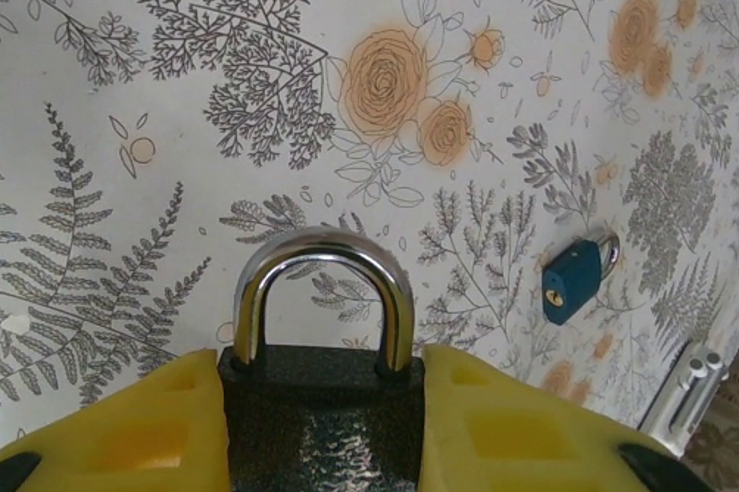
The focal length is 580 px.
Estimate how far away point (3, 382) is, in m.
0.158
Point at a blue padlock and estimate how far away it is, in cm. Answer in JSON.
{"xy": [571, 279], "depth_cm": 30.9}
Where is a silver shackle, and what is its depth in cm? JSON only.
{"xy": [298, 246], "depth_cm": 8.4}
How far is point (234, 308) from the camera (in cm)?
8.7
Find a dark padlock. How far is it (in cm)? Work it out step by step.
Position in the image: (323, 422)
Endpoints: (221, 376), (423, 376)
Size in pixels = 423 - 221 = 202 px
Physical size ~ 2.9 cm
Distance = focal length * physical size / size in pixels = 580 * 2.9 / 202 = 8.3 cm
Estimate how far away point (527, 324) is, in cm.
32.0
